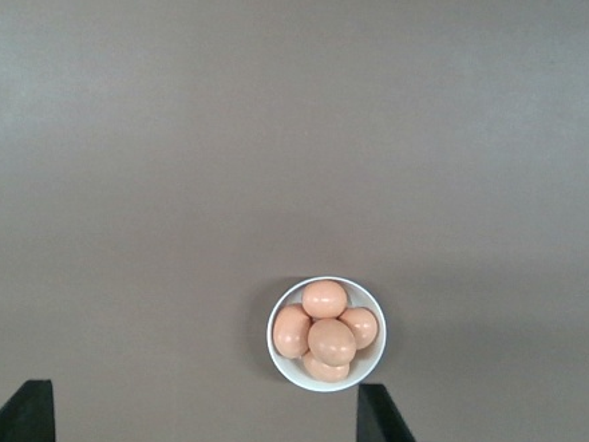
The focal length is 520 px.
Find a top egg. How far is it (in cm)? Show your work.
Pixel: (325, 298)
Endpoints: (301, 299), (347, 299)
Span in the image = 347 - 301 = 46 px
Physical span ≈ 4.6 cm
Depth = focal length · physical span / span in the image = 520 · 4.6 / 46 = 52.0 cm
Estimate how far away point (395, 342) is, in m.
0.562
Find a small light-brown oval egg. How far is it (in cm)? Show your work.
Pixel: (292, 323)
Endpoints: (287, 356), (295, 304)
Span in the image = √((295 - 287)² + (356 - 304)²) = 53 px
Physical span ≈ 5.2 cm
Depth = focal length · physical span / span in the image = 520 · 5.2 / 53 = 51.0 cm
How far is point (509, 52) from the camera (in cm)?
53.1
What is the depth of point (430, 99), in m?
0.536
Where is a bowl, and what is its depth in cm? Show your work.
Pixel: (367, 358)
Endpoints: (267, 334), (386, 334)
Span in the image = 386 - 267 = 119 px
Physical span ≈ 12.1 cm
Depth = focal length · physical span / span in the image = 520 · 12.1 / 119 = 52.9 cm
